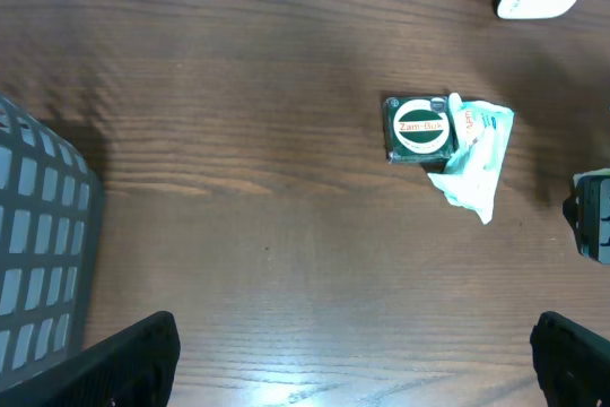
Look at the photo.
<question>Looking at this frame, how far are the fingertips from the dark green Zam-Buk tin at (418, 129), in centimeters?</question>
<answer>Around 29.6 cm.</answer>
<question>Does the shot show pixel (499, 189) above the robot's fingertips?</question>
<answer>Yes.</answer>
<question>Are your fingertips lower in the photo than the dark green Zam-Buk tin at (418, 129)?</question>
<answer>Yes.</answer>
